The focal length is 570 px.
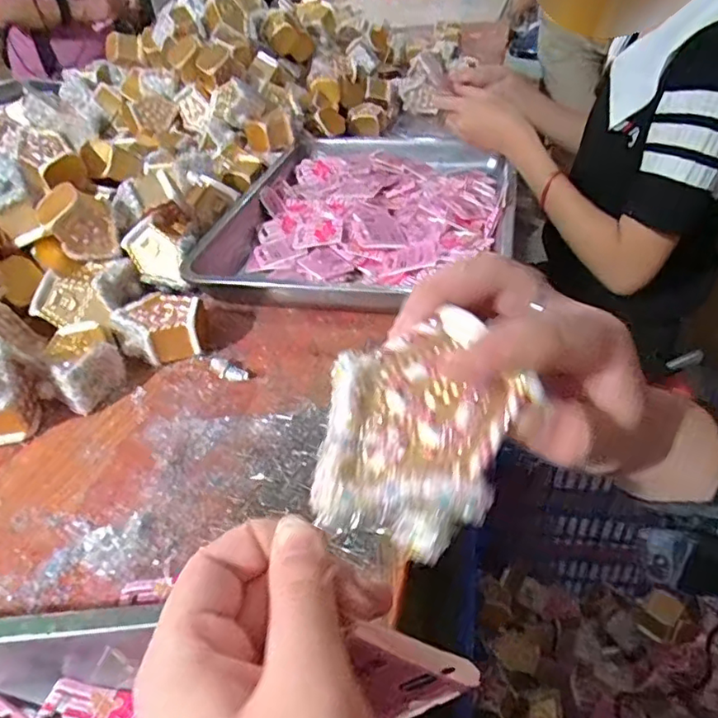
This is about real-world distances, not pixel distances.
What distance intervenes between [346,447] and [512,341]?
0.064 metres

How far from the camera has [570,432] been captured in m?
0.201

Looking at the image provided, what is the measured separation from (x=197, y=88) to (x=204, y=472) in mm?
712

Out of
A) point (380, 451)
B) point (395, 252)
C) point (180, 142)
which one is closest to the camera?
point (380, 451)

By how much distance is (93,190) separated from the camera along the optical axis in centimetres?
70.0

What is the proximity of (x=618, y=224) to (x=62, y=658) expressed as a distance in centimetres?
67.6

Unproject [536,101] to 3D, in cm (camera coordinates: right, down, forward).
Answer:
(27.9, -40.4, 90.2)

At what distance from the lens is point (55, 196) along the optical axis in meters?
0.586

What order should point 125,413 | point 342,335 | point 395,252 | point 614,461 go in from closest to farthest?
point 614,461 → point 125,413 → point 342,335 → point 395,252

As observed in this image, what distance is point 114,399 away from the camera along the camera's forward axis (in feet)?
1.744

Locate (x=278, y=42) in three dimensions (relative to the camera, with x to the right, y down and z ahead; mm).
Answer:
(-148, -581, 1055)

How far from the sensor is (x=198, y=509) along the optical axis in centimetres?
41.6

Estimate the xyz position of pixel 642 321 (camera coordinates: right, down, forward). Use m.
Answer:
(0.743, -0.098, 1.507)

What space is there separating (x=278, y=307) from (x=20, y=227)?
278 millimetres

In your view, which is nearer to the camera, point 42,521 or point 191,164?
point 42,521

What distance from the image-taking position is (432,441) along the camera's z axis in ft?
0.624

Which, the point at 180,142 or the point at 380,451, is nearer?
the point at 380,451

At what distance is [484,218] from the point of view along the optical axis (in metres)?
0.712

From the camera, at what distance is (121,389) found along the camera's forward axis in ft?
1.759

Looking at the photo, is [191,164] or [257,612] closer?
[257,612]

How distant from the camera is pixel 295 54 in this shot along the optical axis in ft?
3.494

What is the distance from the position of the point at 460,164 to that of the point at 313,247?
31.6 cm

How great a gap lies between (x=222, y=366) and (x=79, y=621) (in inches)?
10.41
